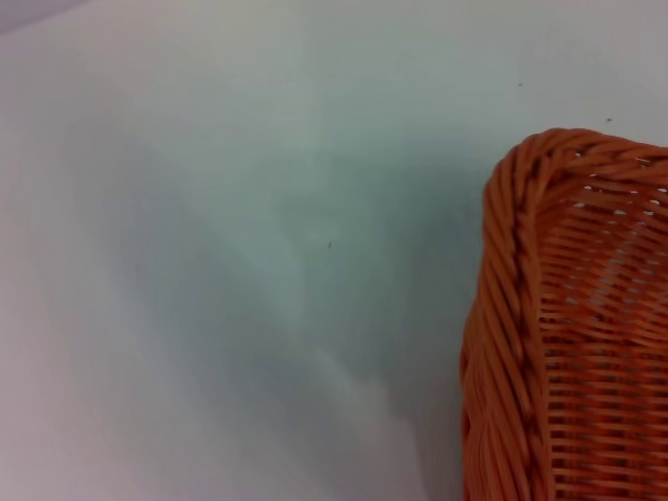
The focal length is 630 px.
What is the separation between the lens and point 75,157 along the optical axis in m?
0.283

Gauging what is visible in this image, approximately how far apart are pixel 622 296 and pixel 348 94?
0.519 ft

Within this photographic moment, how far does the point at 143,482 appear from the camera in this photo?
23.2 centimetres

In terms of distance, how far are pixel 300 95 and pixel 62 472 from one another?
0.642 ft

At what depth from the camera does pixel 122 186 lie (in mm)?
280

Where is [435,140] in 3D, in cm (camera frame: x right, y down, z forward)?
(5.4, -5.6, 31.4)

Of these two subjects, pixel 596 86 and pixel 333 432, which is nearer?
pixel 333 432

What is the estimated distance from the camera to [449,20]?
0.349 meters

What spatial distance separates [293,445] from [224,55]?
19.1 centimetres

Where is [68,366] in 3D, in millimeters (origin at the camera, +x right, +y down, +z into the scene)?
(-99, 43, 245)

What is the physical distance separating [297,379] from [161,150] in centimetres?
12.2

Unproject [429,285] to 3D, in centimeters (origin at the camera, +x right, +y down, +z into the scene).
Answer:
(4.5, 1.4, 28.1)

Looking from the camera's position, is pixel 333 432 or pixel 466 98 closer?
pixel 333 432

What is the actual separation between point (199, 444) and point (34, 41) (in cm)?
20.6

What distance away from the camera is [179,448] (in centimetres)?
23.8

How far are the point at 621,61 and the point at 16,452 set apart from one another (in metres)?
0.350

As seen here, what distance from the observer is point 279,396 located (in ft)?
0.824

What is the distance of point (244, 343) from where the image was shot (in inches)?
10.16

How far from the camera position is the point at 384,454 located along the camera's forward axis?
24.7 centimetres

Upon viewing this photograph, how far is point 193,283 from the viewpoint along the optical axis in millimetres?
266
